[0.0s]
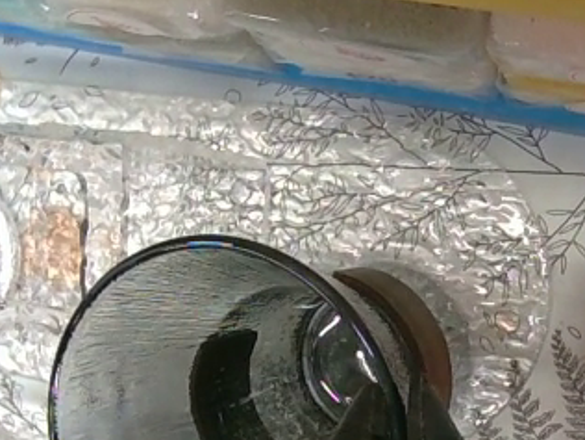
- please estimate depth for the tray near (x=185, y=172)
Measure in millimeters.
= 284
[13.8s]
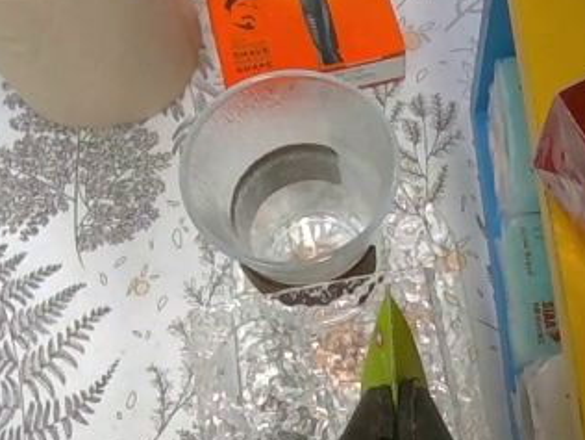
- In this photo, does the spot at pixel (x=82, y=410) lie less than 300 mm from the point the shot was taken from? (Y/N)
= N
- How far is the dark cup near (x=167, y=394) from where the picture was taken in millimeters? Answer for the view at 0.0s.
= 192
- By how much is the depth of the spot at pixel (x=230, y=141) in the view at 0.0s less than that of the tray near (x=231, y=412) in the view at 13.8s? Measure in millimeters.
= 80
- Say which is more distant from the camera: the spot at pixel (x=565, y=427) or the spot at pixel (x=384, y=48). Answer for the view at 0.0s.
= spot at pixel (x=565, y=427)
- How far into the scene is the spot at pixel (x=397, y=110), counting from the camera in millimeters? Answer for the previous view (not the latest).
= 252
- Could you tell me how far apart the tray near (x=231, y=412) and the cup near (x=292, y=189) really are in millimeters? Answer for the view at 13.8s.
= 112
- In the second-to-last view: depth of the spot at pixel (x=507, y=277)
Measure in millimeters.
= 234
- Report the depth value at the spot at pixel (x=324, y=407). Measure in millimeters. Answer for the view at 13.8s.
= 352
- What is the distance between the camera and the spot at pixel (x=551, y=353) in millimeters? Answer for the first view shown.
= 228
